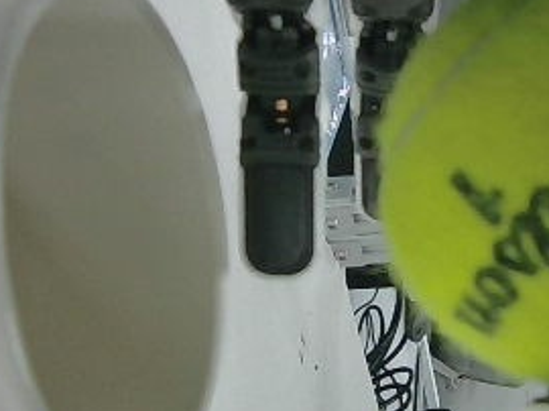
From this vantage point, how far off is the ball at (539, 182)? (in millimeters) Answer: Approx. 108 mm
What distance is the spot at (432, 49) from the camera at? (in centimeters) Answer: Approx. 12 cm
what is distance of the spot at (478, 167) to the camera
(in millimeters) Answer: Approx. 112 mm
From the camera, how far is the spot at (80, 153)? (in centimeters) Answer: Approx. 21 cm
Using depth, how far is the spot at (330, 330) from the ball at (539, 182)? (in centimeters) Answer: Approx. 59 cm
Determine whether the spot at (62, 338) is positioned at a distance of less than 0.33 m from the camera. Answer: Yes
